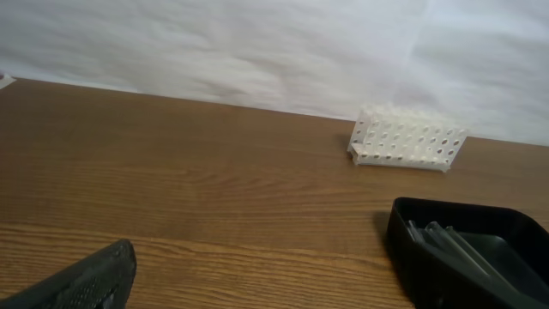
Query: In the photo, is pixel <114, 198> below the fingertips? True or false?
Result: False
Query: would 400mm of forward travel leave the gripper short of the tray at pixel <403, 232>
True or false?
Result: False
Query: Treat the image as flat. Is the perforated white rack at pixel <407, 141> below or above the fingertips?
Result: Above
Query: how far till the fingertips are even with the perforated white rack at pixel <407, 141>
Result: 37cm
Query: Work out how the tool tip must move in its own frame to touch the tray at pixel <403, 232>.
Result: 14cm right / 14cm down / 17cm forward
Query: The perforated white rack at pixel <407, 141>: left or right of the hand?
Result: Right
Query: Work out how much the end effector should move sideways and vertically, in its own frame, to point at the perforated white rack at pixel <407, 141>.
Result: 21cm right / 11cm down
